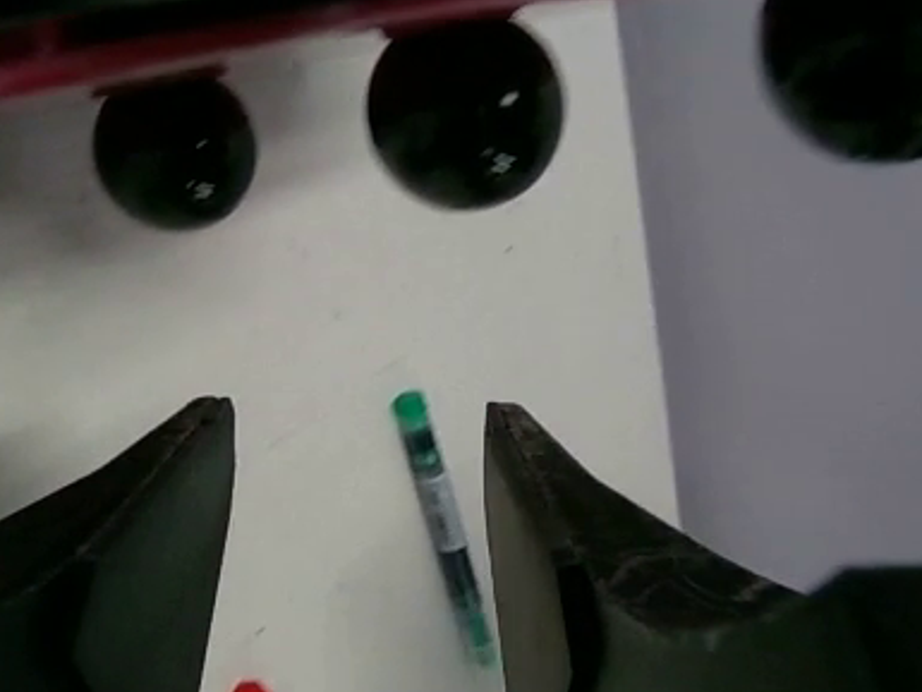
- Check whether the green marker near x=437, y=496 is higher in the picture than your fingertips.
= no
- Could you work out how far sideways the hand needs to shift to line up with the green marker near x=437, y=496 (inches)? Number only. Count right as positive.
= +0.8
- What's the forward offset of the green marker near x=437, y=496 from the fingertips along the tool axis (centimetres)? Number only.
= 7.1
